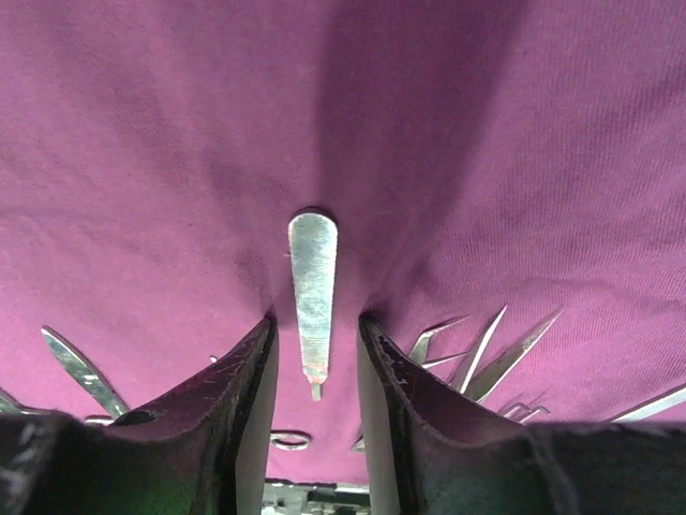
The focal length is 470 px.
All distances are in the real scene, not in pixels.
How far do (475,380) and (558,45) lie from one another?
0.127 meters

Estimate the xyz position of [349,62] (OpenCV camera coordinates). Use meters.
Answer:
(0.001, -0.031, 0.073)

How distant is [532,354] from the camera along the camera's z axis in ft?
0.520

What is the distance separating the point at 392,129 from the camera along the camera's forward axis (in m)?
0.083

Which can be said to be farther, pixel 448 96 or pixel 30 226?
pixel 30 226

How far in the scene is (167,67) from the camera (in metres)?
0.074

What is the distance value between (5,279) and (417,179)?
0.119 metres

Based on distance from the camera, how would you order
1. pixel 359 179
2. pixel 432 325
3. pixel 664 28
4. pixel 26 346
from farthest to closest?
pixel 26 346
pixel 432 325
pixel 359 179
pixel 664 28

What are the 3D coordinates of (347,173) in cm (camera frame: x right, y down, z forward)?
(0.1, -1.7, 9.2)

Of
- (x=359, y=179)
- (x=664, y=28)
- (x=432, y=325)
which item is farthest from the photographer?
(x=432, y=325)

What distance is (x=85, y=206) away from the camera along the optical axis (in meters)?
0.102

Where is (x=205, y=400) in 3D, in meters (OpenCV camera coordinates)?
(-0.024, 0.025, 0.080)

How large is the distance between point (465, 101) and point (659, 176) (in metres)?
0.045

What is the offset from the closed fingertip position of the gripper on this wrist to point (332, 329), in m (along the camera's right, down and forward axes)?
(0.005, 0.001, -0.001)

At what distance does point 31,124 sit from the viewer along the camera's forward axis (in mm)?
84

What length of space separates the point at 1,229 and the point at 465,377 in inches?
5.87

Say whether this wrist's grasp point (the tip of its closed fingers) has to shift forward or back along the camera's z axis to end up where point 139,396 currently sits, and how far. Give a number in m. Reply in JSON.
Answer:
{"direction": "forward", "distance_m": 0.061}

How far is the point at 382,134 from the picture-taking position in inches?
3.32

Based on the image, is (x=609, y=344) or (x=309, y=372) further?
(x=309, y=372)

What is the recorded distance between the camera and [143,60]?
0.239ft

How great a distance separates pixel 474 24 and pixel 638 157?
0.044 metres

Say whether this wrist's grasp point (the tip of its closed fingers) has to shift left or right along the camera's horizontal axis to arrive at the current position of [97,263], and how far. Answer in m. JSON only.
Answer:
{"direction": "left", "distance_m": 0.057}

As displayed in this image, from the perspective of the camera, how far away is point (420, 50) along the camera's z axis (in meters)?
0.071

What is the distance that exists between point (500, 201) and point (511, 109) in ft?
0.076

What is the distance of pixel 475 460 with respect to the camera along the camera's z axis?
0.138ft

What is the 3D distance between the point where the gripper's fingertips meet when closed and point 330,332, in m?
0.005
